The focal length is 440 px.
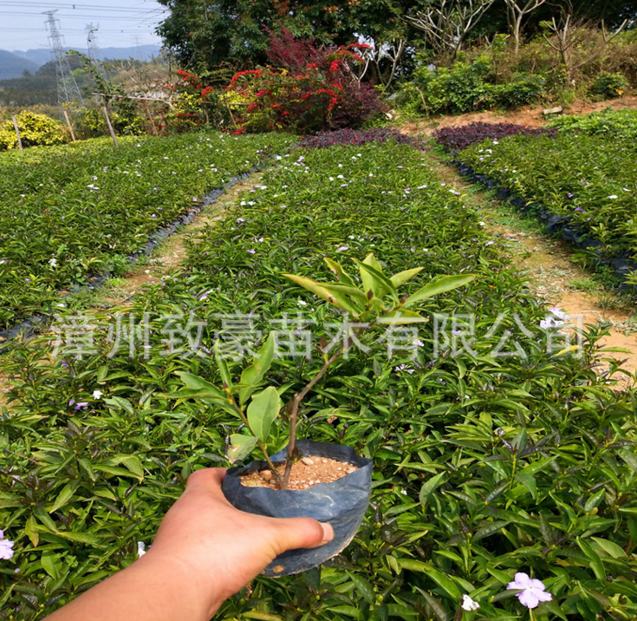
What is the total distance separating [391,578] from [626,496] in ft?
2.21

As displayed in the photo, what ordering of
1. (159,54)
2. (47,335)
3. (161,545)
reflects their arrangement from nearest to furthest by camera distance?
(161,545) < (47,335) < (159,54)

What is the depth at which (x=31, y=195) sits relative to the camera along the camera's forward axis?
5.34m

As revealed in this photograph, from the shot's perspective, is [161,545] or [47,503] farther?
[47,503]

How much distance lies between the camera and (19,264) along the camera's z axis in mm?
3607

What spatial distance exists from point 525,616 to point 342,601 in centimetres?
44

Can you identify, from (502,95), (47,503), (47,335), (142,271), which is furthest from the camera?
(502,95)

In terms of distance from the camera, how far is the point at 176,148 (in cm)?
940

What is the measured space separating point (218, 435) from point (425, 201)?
3.67 m

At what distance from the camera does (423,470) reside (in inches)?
59.7

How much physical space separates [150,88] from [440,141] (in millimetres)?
11121

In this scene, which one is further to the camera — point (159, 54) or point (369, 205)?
point (159, 54)

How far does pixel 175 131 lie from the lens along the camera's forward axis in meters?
14.6

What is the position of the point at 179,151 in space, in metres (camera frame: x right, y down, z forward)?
(-2.70, -3.09, 8.58)

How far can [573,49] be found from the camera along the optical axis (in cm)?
1270

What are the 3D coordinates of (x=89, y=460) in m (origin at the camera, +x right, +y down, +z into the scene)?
(-0.75, 0.49, 1.45)

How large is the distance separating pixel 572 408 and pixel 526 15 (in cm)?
1872

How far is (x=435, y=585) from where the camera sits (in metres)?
1.18

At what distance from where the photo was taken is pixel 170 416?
5.82 feet

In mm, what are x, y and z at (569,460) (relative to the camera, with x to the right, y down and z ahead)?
(780, 467, 1369)

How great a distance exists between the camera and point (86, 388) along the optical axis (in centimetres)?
208

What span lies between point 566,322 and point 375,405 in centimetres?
123

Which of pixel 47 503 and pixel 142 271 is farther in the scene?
pixel 142 271
